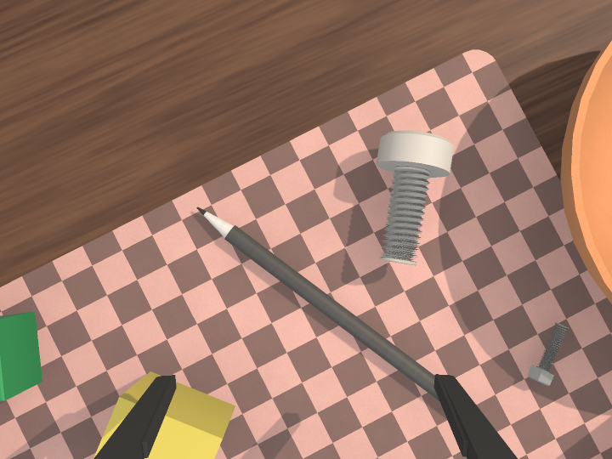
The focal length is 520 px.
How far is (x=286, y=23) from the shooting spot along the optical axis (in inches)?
9.34

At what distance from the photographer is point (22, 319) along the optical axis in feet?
0.71

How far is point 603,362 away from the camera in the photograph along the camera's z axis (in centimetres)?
23.0

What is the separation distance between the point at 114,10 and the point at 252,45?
0.212 ft

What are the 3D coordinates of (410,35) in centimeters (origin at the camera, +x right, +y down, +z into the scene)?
(4.8, -8.9, 23.8)

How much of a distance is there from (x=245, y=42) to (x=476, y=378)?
0.598 ft

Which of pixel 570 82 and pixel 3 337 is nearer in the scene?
pixel 3 337

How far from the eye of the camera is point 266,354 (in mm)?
228

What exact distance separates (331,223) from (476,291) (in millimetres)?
71

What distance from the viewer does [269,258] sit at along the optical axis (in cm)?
22.2

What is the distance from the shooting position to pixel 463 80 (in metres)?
0.23

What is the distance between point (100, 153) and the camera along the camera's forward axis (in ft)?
0.77

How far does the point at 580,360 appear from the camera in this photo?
23.0 centimetres

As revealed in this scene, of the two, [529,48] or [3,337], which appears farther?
[529,48]

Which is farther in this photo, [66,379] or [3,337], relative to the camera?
[66,379]

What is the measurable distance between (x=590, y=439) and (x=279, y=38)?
226mm

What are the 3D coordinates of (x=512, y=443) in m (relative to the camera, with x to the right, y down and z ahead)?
(0.091, 0.094, 0.228)
